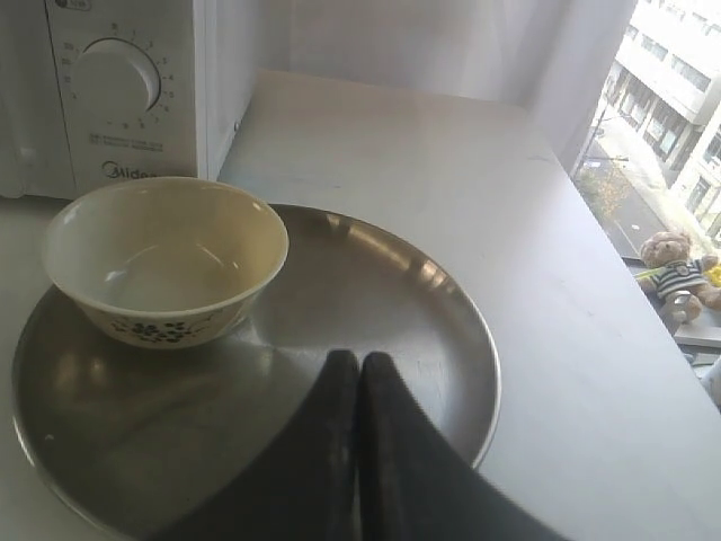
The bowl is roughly 12 cm across.
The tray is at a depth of 38 cm.
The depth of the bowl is 37 cm.
